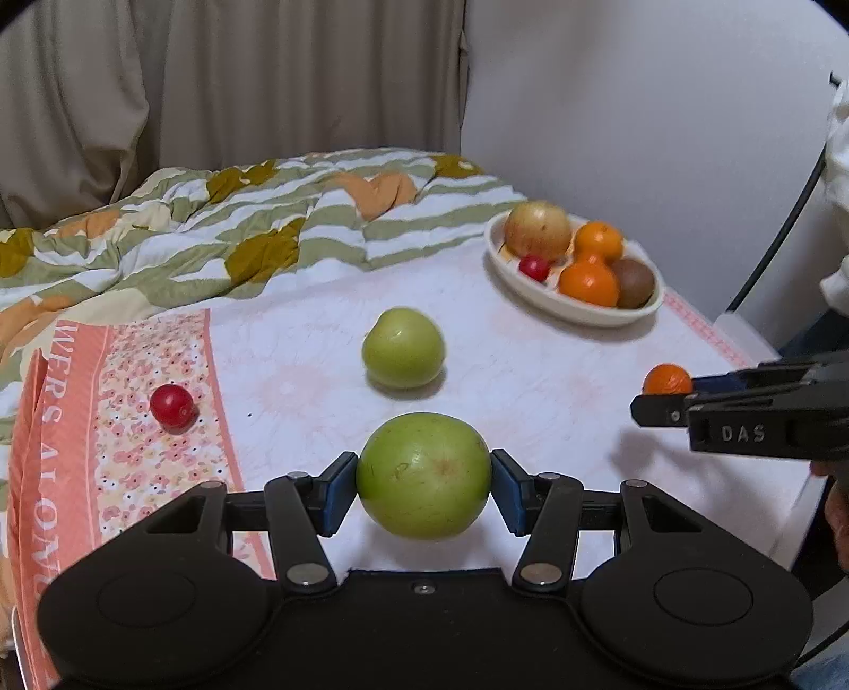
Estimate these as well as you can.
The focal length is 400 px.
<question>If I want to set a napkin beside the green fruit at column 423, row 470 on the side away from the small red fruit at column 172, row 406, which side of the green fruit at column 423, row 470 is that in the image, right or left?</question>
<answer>Right.</answer>
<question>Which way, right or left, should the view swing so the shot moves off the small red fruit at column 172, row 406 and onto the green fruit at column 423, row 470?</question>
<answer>Right.</answer>
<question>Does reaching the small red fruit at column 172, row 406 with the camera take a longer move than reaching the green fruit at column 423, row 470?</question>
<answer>Yes.</answer>
